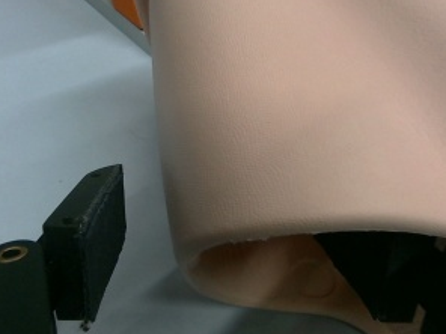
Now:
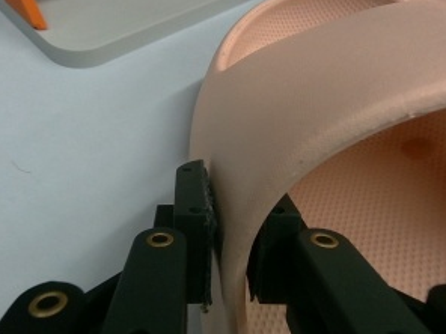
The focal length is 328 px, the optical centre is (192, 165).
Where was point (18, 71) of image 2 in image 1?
[125, 63]
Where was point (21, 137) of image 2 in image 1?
[134, 112]
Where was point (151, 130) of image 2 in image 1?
hidden
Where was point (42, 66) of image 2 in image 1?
[144, 60]
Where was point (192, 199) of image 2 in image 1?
on the gripper
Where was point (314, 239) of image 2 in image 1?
on the gripper
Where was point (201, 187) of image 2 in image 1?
on the gripper
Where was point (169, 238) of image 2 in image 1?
on the gripper
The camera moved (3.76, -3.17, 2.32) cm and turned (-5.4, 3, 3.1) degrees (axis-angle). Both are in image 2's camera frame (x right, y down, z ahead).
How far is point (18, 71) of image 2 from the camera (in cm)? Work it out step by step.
Same point in image 1: (125, 63)
Lens distortion: small
Without the rotation = (125, 63) rotated by (5.4, -3, -3.1) degrees = (98, 31)
Shift in x = 98 - 18 = 80 px
Pixels from centre = 98 - 192 = -94 px
Depth = (focal length * move right - pixels from centre * move ahead) / shift = (328 * 3.76 - (-94) * 2.32) / 80 = (1233.28 - (-218.08)) / 80 = 1451.36 / 80 = 18.1 cm
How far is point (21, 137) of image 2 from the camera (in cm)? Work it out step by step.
Same point in image 1: (134, 112)
Lens distortion: small
Without the rotation = (134, 112) rotated by (5.4, -3, -3.1) degrees = (111, 83)
Shift in x = 111 - 21 = 90 px
Pixels from centre = 111 - 192 = -81 px
Depth = (focal length * move right - pixels from centre * move ahead) / shift = (328 * 3.76 - (-81) * 2.32) / 90 = (1233.28 - (-187.92)) / 90 = 1421.2 / 90 = 15.8 cm
